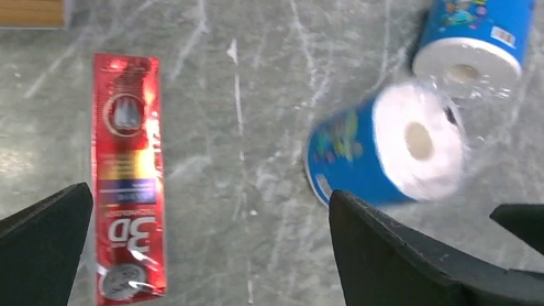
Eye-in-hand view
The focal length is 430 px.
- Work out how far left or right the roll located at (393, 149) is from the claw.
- Probably 14.9cm right.
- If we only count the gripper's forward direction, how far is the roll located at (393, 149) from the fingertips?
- 15.3cm or so.
